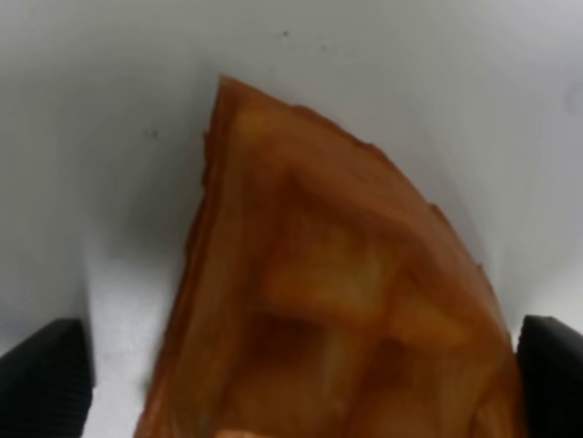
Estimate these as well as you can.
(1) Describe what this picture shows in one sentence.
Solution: A blurry close-up shows a golden-brown, waffle-like baked item on a pale surface, with dark gripper fingertips at the lower left and right edges.
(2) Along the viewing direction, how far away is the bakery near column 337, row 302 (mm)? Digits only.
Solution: 96
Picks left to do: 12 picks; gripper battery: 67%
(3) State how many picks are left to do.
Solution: 12 picks
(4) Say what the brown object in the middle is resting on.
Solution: a pale, whitish surface
